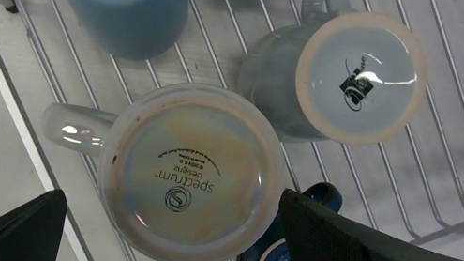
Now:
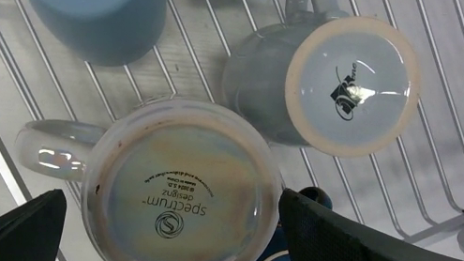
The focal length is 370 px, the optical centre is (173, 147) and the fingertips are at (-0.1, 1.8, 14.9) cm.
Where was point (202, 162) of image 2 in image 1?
[211, 142]
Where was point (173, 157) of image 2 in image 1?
[185, 135]
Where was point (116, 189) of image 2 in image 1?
[131, 161]
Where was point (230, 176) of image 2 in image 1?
[236, 157]
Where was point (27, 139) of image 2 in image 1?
[53, 115]
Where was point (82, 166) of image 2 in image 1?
[100, 142]
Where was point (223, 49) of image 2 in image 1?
[241, 49]
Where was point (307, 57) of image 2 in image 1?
[317, 50]
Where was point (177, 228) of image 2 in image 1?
[185, 203]
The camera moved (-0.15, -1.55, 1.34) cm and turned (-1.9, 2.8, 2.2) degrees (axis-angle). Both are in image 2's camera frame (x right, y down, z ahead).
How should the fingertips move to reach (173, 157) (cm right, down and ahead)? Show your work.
In image 1: (185, 135)
Lens distortion: small
With the camera's turn undone = (185, 135) rotated by (1.9, -2.8, -2.2) degrees = (166, 123)
Disparity in y = 123 − 157 = -34 px
Pixels from centre = 123 − 147 = -24 px
Depth = (focal length × move down − pixels from centre × move ahead) ÷ disparity = (370 × (-1.55) − (-24) × 1.34) ÷ (-34) = (-573.5 − (-32.16)) ÷ (-34) = -541.34 ÷ (-34) = 15.9 cm
Right of the camera = (x − centre x) × depth ÷ focal length = (173 − 173) × 15.9 ÷ 370 = 0.0 cm
Down from the camera = (y − centre y) × depth ÷ focal length = (157 − 147) × 15.9 ÷ 370 = 0.4 cm
From the fingertips = (right, down, depth) − fingertips = (0.0, 0.4, 15.9) − (-0.1, 1.8, 14.9) = (0.1, -1.4, 1.0) cm
Between the fingers? no
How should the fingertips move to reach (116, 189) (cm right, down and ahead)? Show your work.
In image 1: (131, 161)
Lens distortion: small
With the camera's turn undone = (131, 161) rotated by (1.9, -2.8, -2.2) degrees = (113, 151)
Disparity in y = 151 − 189 = -38 px
Pixels from centre = 151 − 147 = 4 px
Depth = (focal length × move down − pixels from centre × move ahead) ÷ disparity = (370 × (-1.55) − 4 × 1.34) ÷ (-38) = (-573.5 − 5.36) ÷ (-38) = -578.86 ÷ (-38) = 15.2 cm
Right of the camera = (x − centre x) × depth ÷ focal length = (116 − 173) × 15.2 ÷ 370 = -2.3 cm
Down from the camera = (y − centre y) × depth ÷ focal length = (189 − 147) × 15.2 ÷ 370 = 1.7 cm
From the fingertips = (right, down, depth) − fingertips = (-2.3, 1.7, 15.2) − (-0.1, 1.8, 14.9) = (-2.2, -0.1, 0.3) cm
Between the fingers? maybe
